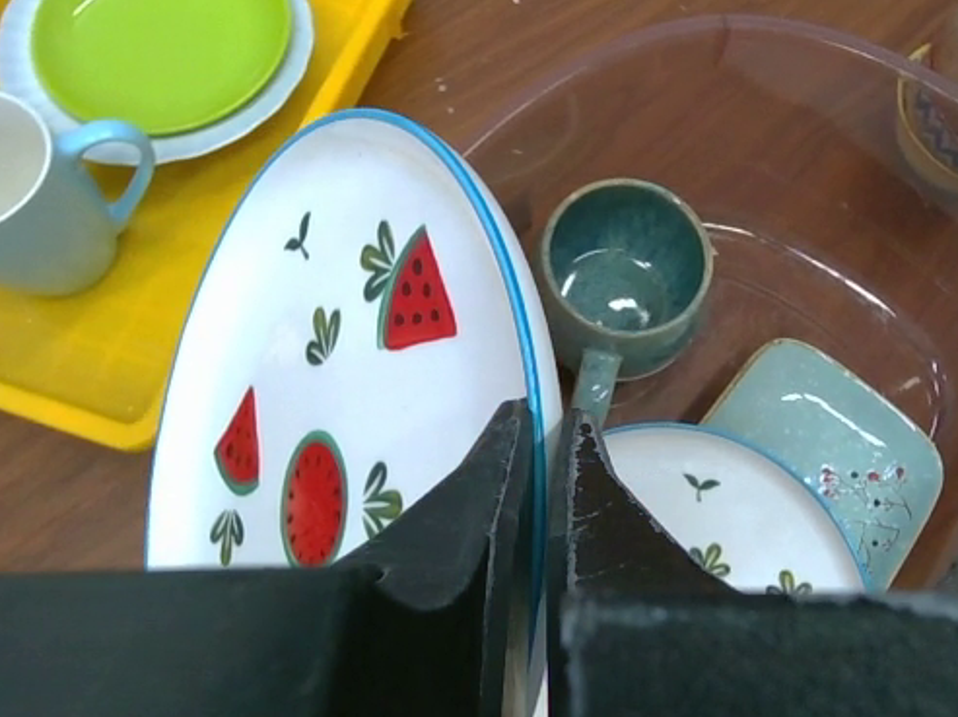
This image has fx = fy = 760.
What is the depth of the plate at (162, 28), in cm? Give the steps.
Real span ≈ 14.7 cm
Opposite edges: (40, 2), (281, 56)
Span in pixels = sqrt((281 - 40)^2 + (56 - 2)^2) = 247 px
Distance = focal length * real span / span in pixels = 760 * 14.7 / 247 = 45.2 cm
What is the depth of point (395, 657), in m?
0.045
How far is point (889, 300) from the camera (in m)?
0.512
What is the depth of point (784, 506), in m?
0.390
